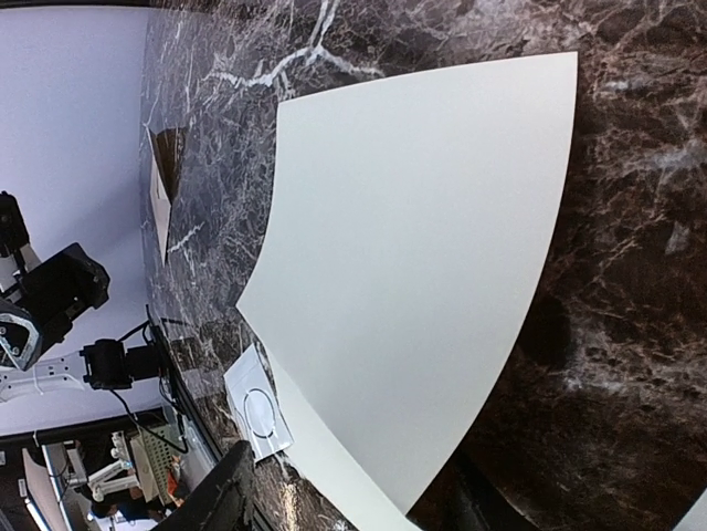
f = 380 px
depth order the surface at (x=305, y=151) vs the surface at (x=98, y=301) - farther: The surface at (x=98, y=301).
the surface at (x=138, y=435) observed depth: 797 millimeters.
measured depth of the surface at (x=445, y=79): 93 millimeters.
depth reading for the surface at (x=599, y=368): 68 millimeters.
